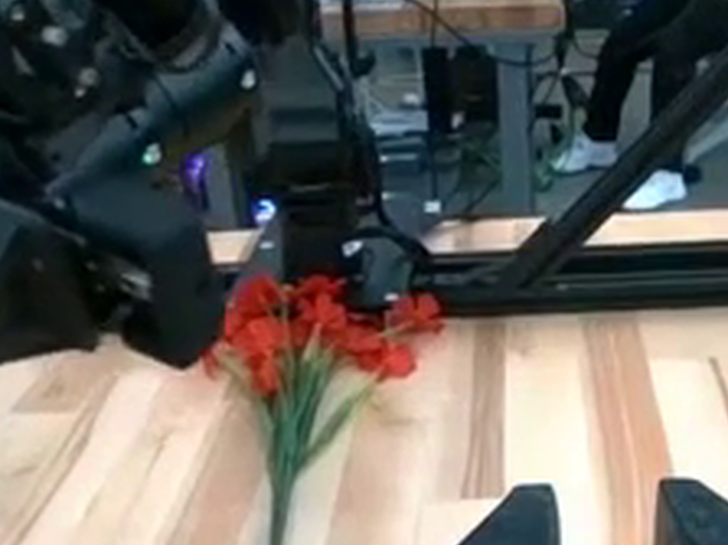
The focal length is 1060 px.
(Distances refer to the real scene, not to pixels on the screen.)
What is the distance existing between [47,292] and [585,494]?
293 mm

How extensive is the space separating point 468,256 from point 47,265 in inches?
18.26

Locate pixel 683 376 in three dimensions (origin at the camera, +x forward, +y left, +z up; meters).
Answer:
(0.625, -0.196, -0.064)

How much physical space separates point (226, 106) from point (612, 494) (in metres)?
0.27

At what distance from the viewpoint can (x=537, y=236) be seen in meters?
0.74

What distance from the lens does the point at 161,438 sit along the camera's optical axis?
2.080 feet

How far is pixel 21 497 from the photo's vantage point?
59.3 cm

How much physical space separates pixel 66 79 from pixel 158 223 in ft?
0.21

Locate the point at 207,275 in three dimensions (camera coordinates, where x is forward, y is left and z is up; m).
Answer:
(0.362, 0.050, -0.002)

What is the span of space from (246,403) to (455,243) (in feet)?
0.82

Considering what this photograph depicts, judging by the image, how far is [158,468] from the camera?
60.4 centimetres

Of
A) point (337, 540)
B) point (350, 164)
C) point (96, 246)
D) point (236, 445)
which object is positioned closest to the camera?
point (96, 246)

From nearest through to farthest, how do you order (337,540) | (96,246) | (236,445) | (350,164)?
(96,246) → (337,540) → (236,445) → (350,164)

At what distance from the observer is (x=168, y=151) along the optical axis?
1.355 feet

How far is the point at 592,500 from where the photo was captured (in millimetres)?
524

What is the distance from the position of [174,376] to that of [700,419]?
33.5cm

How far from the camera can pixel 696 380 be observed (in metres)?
0.62

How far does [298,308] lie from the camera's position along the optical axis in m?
0.71

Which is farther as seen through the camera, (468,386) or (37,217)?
(468,386)

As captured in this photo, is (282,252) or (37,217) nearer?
(37,217)

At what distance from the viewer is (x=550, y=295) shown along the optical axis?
72.5 centimetres

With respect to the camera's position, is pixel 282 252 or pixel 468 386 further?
pixel 282 252

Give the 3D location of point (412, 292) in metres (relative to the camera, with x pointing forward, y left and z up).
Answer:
(0.743, -0.036, -0.014)
